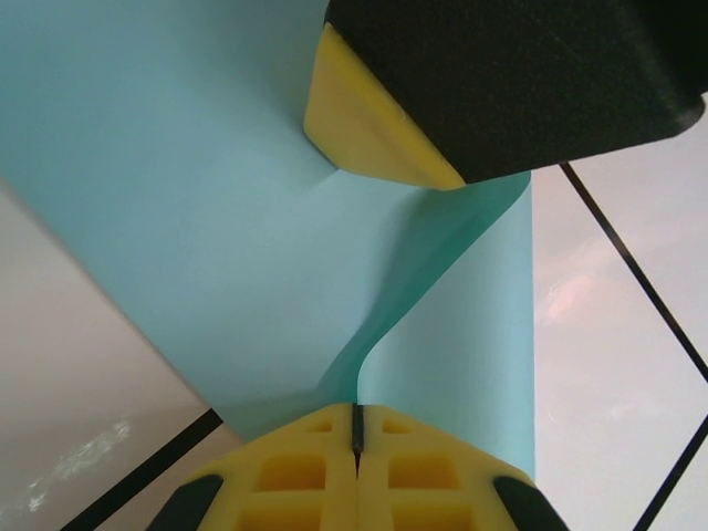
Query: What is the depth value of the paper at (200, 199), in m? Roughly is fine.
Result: about 0.10 m
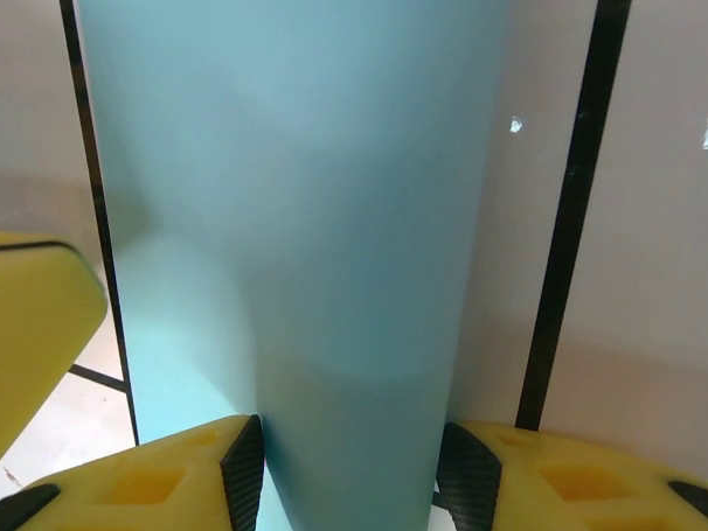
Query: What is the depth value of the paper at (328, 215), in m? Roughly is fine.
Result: about 0.08 m
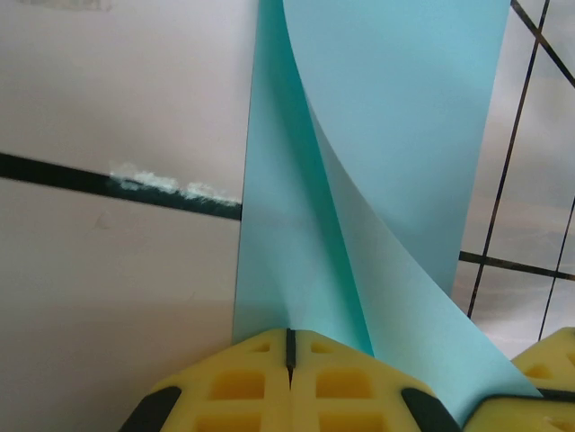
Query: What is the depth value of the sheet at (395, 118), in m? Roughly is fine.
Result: about 0.11 m
